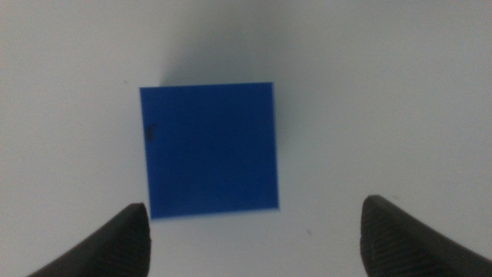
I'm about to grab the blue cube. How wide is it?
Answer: 51 millimetres.
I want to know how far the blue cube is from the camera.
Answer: 135 millimetres.
